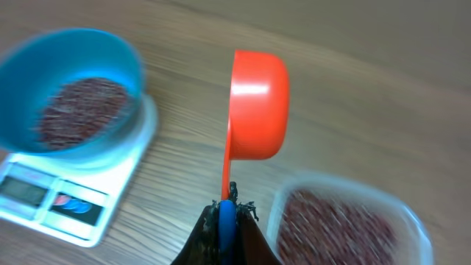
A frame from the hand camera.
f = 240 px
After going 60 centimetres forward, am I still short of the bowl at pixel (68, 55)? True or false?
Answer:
false
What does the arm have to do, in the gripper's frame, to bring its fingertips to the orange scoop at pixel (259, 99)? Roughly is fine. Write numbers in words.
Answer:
one centimetre right, then four centimetres up, then three centimetres forward
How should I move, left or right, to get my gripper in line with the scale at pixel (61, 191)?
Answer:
left
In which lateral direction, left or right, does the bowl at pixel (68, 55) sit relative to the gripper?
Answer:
left
